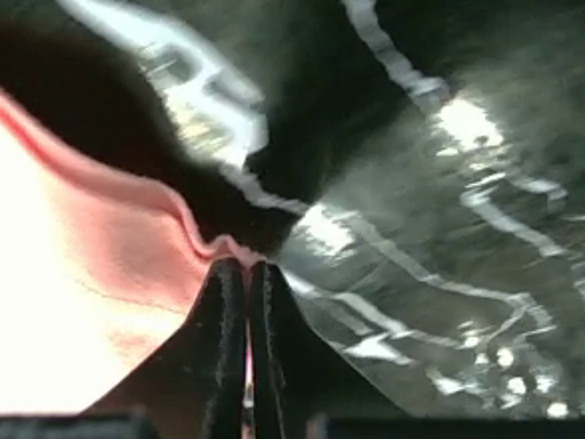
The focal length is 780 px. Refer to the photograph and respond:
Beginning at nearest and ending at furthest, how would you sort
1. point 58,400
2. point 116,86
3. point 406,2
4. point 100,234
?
point 406,2
point 116,86
point 100,234
point 58,400

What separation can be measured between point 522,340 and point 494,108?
61 mm

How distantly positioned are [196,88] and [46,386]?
0.113m

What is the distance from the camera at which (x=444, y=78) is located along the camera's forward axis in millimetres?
123

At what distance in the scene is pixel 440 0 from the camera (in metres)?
0.114

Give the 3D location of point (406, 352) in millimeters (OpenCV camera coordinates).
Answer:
(25, 29, 176)

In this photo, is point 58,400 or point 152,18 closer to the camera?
point 152,18

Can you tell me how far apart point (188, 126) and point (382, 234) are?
0.139 feet

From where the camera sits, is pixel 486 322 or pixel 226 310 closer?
pixel 226 310

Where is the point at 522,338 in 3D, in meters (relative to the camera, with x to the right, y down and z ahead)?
(0.047, 0.024, 0.165)

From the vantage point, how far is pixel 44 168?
149mm

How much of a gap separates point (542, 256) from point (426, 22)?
54mm

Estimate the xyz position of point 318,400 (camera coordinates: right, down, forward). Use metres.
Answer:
(0.003, 0.019, 0.084)

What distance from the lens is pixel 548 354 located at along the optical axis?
6.60 inches

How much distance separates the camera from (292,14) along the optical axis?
0.393 ft

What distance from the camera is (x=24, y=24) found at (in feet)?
0.425

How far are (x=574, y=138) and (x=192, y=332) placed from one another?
0.069m

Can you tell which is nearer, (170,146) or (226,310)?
(226,310)

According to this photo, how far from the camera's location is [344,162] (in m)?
0.139

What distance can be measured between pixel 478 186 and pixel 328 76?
34 millimetres

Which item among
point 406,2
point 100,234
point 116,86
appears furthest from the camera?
point 100,234

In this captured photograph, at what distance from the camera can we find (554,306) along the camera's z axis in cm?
15.7

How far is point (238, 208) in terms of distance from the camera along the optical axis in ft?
0.500
